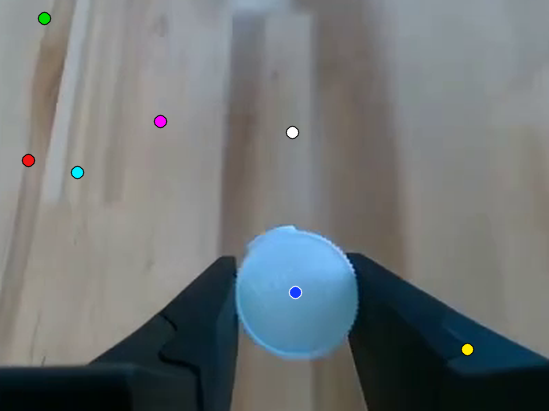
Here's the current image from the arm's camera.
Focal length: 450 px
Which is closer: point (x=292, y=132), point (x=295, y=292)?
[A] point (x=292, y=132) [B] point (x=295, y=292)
B
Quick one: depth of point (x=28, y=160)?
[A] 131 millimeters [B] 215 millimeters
B
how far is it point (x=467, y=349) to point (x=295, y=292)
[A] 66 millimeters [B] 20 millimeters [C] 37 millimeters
C
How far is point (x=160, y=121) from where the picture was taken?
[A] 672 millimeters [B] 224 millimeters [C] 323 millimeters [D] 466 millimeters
B
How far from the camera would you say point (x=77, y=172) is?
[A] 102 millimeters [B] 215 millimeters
B
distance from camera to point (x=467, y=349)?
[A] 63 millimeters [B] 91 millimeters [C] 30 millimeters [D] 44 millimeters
A
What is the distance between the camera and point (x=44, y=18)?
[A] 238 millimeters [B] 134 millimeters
A
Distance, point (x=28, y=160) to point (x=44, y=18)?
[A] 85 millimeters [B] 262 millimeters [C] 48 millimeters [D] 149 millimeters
A
